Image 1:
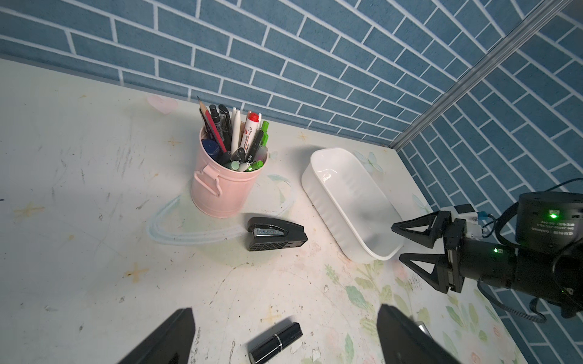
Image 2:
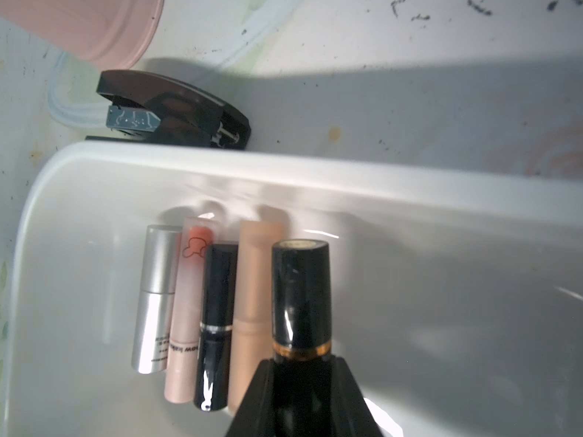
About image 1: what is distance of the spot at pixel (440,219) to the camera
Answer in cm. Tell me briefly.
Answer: Somewhere near 31.8 centimetres.
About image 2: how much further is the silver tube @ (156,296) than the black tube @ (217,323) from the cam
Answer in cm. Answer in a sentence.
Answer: I'd say 2.4 centimetres.
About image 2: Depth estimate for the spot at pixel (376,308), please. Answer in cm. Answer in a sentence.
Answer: I'd estimate 10.7 centimetres.
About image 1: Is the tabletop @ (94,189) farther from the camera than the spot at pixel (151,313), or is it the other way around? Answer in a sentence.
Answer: The tabletop @ (94,189) sits farther back.
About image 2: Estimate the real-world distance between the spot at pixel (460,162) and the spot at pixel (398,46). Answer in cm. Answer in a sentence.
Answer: It's about 5.4 centimetres.
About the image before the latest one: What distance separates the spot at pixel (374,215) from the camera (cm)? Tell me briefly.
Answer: Looks like 52.5 centimetres.
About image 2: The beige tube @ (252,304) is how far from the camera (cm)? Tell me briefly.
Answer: About 10.2 centimetres from the camera.
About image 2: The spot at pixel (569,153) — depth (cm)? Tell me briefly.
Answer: Somewhere near 8.4 centimetres.
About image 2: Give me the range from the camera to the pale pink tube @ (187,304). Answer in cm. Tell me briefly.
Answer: 12.8 centimetres from the camera.
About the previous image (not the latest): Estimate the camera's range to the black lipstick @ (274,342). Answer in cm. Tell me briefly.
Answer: Roughly 26.8 centimetres from the viewpoint.
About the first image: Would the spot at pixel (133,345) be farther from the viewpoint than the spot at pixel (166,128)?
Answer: no
